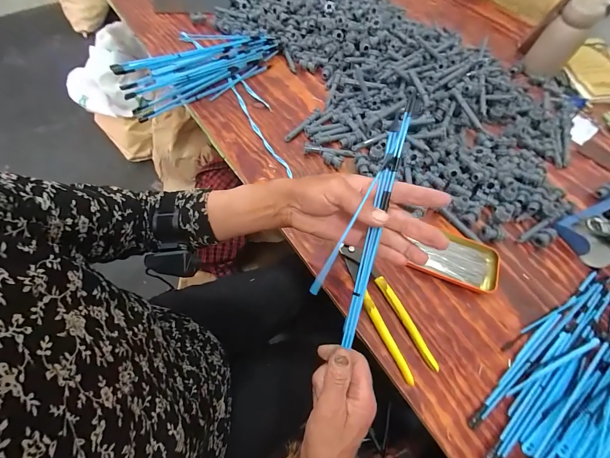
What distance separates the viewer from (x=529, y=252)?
0.498 meters

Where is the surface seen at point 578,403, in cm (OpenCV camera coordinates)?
(32.6, 20.9, 36.6)

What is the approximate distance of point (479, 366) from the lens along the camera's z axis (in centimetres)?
40.3

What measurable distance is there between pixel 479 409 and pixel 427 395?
63 millimetres

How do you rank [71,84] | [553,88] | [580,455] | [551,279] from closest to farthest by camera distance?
[580,455], [551,279], [553,88], [71,84]

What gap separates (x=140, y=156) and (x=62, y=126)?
1.211m

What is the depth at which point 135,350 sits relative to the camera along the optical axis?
266mm

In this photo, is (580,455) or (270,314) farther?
(270,314)

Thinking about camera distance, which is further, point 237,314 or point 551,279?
point 237,314

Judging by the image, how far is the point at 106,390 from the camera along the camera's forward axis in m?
0.211

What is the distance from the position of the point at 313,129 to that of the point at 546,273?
461 mm

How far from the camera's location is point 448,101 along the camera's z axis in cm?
59.2

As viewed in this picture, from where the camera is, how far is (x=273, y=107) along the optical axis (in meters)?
0.623

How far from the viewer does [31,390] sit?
6.30 inches

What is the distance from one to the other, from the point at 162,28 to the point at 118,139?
39.59 inches

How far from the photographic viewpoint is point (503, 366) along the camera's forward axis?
40.4 cm

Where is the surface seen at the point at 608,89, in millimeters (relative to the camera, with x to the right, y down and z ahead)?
(691, -317, 709)

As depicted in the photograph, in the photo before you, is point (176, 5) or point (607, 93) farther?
point (176, 5)

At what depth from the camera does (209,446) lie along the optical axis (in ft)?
1.376

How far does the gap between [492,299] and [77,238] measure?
1.750 ft

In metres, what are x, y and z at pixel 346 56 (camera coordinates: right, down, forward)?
(0.091, -0.383, 0.669)

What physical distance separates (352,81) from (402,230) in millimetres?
451

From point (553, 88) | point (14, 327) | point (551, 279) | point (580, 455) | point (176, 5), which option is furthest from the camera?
point (176, 5)
